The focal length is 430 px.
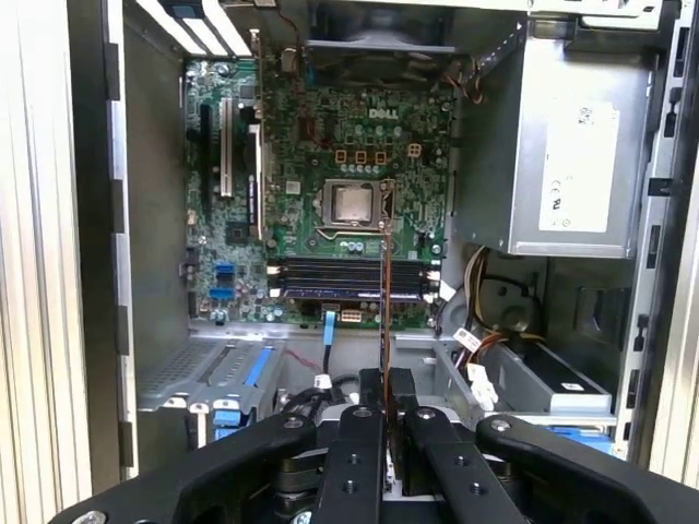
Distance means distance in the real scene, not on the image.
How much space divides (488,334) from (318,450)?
33.7 cm

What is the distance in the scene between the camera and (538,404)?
30.0 cm

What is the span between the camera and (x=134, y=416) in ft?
0.907

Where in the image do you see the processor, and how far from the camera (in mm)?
[352,203], 402 mm

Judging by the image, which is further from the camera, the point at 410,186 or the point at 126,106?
the point at 410,186

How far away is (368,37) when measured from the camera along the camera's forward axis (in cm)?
25.4

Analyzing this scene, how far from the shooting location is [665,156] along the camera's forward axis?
25.3 centimetres

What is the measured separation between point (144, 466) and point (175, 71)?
32.1cm

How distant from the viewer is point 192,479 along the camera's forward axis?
85 millimetres

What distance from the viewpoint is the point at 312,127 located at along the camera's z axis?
396mm

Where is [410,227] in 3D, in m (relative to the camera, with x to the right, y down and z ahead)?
(0.057, -0.037, 0.410)

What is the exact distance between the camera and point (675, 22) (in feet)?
0.793

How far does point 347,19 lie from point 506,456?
0.812ft

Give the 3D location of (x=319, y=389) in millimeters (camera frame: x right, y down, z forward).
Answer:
(-29, 115, 405)

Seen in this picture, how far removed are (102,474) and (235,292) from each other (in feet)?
0.607

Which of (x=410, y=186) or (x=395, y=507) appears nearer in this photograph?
(x=395, y=507)

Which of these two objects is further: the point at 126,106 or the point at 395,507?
the point at 126,106

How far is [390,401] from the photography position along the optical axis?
0.144 meters
